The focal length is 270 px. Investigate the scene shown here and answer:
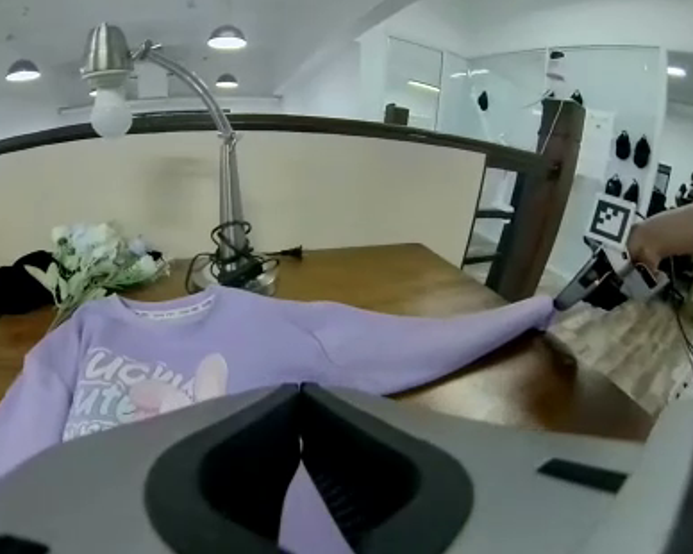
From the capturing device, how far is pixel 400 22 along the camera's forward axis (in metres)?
2.426

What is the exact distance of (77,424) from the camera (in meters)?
0.142

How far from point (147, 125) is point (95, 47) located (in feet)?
0.774

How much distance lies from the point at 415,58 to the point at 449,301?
12.336ft

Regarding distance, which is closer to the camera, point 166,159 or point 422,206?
point 166,159

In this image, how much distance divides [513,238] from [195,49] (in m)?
5.169

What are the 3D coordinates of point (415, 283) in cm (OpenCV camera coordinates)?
(13.0, 1.2, 51.5)

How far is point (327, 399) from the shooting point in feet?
0.320

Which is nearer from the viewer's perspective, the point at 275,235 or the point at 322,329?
the point at 322,329

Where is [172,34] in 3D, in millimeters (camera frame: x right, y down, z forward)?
(-2519, -3752, 2629)

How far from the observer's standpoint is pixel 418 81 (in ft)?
9.916

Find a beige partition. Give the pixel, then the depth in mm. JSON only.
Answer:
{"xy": [342, 186], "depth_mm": 552}

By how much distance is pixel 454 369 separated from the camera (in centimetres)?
32.1

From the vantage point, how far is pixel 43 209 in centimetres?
30.6

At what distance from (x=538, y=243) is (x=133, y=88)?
6418mm

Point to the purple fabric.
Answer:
[315,533]

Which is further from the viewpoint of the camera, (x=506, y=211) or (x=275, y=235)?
(x=506, y=211)

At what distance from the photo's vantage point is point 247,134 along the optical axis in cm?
42.8

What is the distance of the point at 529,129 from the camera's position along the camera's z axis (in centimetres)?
262.0
